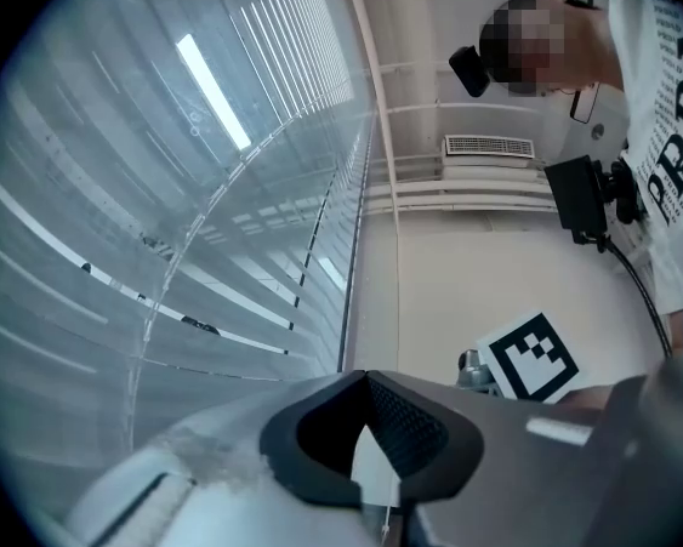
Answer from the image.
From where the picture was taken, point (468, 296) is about 1.273 m away.
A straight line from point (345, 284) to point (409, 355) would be 1.229 m long.
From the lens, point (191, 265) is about 0.083 m away.
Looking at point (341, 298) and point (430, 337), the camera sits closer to point (341, 298).
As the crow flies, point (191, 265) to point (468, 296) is 1.637 m.
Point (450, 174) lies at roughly 1.302 m from the camera.
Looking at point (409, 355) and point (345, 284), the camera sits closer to point (345, 284).
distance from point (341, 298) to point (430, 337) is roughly 1.274 m
